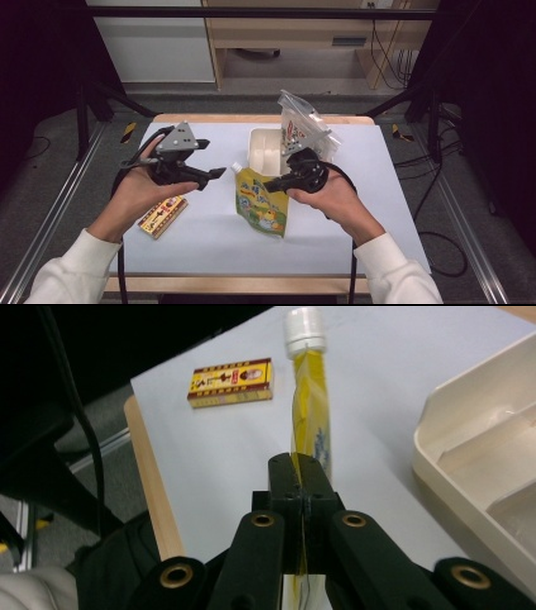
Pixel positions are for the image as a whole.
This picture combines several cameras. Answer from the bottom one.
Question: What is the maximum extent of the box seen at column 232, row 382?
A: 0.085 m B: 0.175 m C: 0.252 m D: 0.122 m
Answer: D

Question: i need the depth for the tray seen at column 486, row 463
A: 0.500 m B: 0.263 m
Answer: B

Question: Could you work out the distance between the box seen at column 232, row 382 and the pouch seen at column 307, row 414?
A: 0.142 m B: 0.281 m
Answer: B

